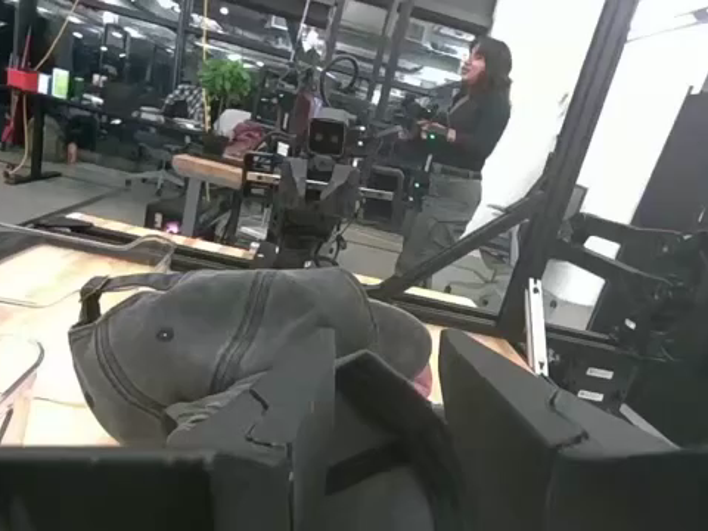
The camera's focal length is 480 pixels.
(1) pixel column 229, row 311 vs pixel column 680, row 191, which is further away
Solution: Pixel column 680, row 191.
(2) How far is pixel column 217, row 148 from where the picture was taken in metres?
Solution: 2.14 m.
(3) please estimate depth for pixel column 306, row 425
(in metres)
Solution: 0.07 m.
